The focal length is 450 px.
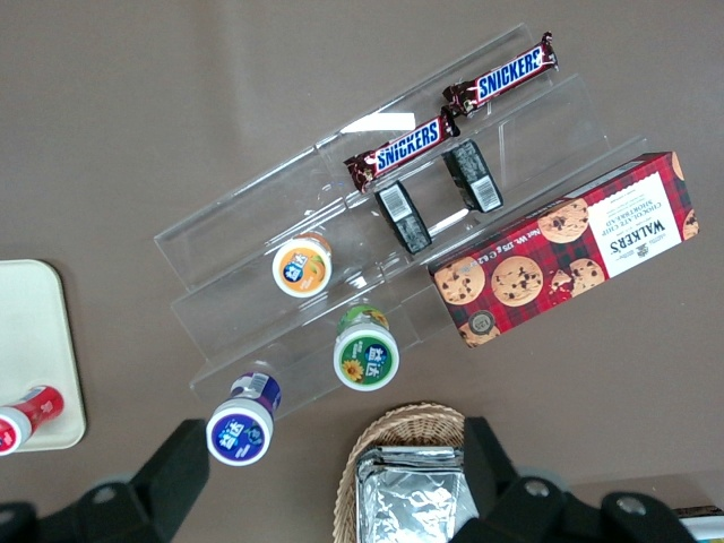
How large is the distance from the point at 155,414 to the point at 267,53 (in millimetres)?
495

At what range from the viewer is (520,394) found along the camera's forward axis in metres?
0.622

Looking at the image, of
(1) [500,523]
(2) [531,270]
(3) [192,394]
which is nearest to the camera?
(1) [500,523]

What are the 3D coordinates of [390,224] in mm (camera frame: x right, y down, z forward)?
(21, -43, 439)

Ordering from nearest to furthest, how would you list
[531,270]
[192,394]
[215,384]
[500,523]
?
[500,523] < [531,270] < [215,384] < [192,394]

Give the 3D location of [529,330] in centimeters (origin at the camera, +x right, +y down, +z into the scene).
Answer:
(21.6, 8.4, 60.4)

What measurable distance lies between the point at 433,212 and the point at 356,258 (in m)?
0.116

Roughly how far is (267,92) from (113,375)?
0.423 m

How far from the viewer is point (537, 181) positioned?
563mm

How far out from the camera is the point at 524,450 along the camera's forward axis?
0.638m

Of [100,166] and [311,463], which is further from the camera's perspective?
[311,463]

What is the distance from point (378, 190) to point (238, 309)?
0.864ft

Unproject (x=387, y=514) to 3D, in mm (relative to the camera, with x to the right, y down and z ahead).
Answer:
(23, 306, 560)

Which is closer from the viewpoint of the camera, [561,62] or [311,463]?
[561,62]

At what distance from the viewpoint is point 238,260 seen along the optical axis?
57.3 cm

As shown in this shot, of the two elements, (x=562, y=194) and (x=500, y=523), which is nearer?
(x=500, y=523)

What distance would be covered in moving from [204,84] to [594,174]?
491 millimetres

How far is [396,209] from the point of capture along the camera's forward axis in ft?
1.421

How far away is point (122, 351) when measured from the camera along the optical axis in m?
0.599

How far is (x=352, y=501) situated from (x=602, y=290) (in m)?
0.434

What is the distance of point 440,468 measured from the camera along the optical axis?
1.831 feet

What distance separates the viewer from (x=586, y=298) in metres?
0.599

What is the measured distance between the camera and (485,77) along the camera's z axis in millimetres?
475
